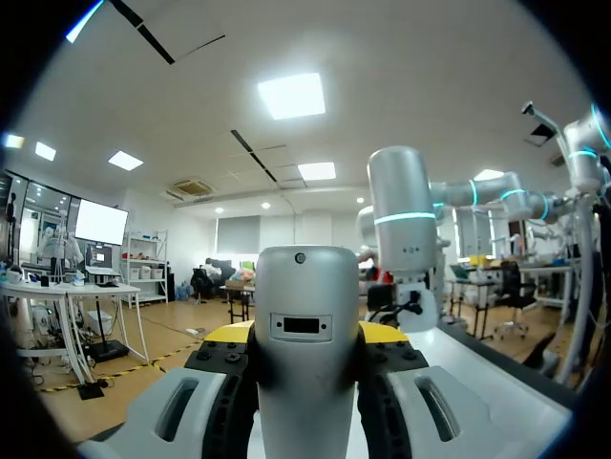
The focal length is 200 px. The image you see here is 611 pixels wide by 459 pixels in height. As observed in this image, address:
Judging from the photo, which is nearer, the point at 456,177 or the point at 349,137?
the point at 349,137

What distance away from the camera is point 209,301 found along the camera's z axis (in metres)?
4.55

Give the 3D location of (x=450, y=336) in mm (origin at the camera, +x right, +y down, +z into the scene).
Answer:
(433, 307, 460)

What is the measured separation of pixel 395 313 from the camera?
25.6cm

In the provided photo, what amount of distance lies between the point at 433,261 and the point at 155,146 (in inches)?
132.23

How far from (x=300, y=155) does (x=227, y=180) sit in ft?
5.39

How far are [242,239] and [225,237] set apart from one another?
58.9 cm

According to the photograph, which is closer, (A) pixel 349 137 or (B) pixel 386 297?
(B) pixel 386 297

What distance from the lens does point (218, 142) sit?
2.38 metres

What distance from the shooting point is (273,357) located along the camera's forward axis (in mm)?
78

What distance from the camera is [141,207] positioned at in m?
3.50

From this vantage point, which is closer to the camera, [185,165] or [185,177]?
[185,165]

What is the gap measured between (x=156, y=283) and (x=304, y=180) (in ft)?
14.05

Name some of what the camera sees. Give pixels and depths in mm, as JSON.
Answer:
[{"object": "probe", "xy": [305, 383], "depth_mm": 73}]

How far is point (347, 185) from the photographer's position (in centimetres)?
411.4

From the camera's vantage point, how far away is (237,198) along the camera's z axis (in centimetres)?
439.4

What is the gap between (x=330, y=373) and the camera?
0.07 meters

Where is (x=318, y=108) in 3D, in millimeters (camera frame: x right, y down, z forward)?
(85, -1371, 1851)
